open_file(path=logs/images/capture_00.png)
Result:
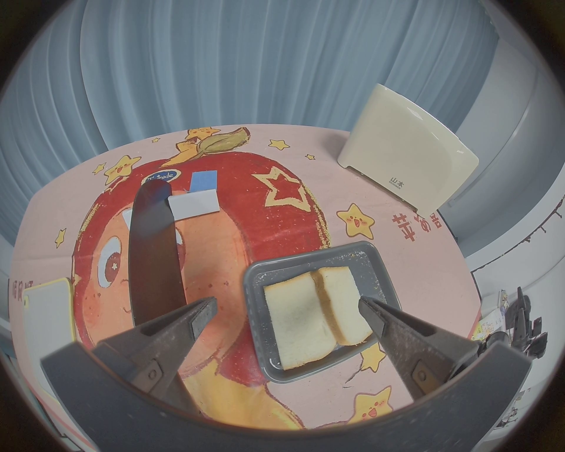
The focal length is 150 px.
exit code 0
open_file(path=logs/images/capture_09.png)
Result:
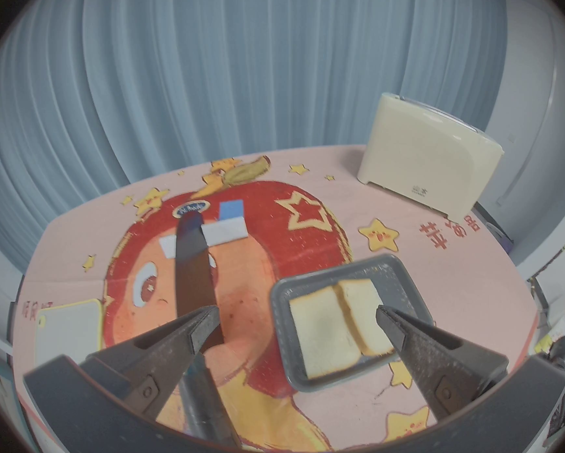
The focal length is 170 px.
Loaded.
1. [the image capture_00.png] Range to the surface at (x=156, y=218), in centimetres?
11.3 cm
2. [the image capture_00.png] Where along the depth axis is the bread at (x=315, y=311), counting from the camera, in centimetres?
12.4 cm
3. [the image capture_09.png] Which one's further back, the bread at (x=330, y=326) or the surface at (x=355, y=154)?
the surface at (x=355, y=154)
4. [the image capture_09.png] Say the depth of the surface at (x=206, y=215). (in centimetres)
25.8 cm
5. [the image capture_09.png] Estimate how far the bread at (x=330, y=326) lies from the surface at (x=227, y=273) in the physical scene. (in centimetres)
12.6 cm
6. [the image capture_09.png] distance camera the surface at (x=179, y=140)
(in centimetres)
75.0 cm
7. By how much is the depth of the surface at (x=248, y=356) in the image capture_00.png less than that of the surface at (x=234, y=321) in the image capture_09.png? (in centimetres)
5.1 cm
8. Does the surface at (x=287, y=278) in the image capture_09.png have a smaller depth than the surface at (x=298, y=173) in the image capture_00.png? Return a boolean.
true
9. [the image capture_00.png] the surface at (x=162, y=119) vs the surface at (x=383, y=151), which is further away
the surface at (x=162, y=119)
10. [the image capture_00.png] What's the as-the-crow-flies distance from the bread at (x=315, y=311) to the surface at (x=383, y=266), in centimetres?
10.3 cm
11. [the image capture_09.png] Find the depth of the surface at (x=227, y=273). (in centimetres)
19.2 cm
